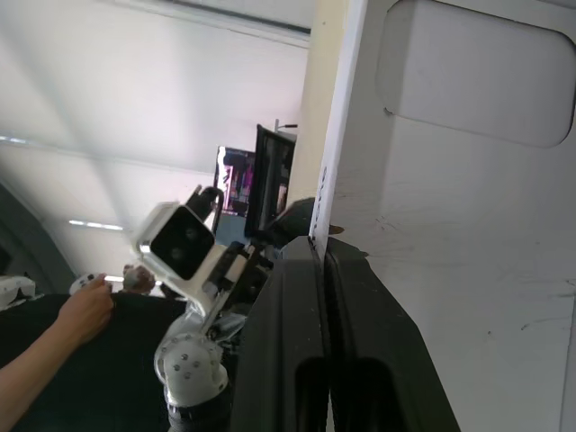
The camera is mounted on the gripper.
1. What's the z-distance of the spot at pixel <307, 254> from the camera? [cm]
About 8.6cm from the camera.
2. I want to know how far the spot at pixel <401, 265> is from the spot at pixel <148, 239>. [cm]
The distance is about 16.5cm.
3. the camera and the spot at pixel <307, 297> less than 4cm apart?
no
